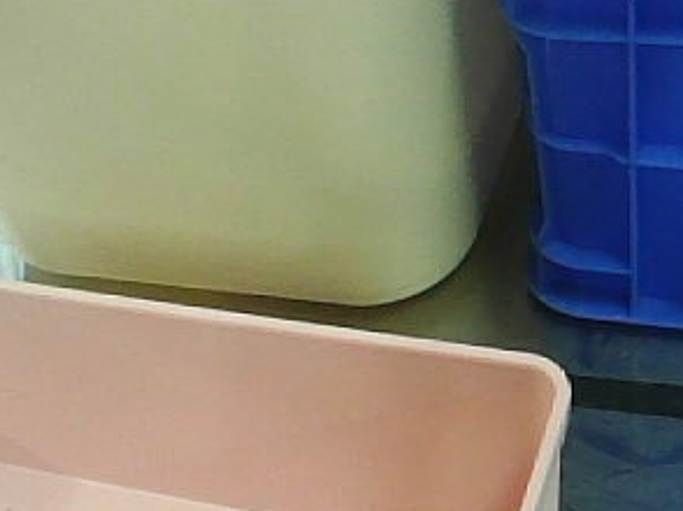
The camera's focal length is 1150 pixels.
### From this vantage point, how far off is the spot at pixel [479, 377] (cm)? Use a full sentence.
The camera sees the spot at pixel [479, 377] at a depth of 33 cm.

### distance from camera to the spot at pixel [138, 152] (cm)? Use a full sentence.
In camera coordinates, the spot at pixel [138, 152] has a depth of 45 cm.

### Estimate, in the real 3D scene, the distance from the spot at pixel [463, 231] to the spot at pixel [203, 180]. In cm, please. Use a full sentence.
The Euclidean distance from the spot at pixel [463, 231] to the spot at pixel [203, 180] measures 11 cm.

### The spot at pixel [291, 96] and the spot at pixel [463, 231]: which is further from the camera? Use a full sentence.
Of the spot at pixel [291, 96] and the spot at pixel [463, 231], the one sitting further away is the spot at pixel [463, 231].

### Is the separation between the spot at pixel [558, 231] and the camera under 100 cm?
yes

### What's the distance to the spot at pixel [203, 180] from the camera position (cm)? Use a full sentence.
From the viewpoint of this photo, the spot at pixel [203, 180] is 45 cm away.

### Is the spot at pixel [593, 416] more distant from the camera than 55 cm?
no

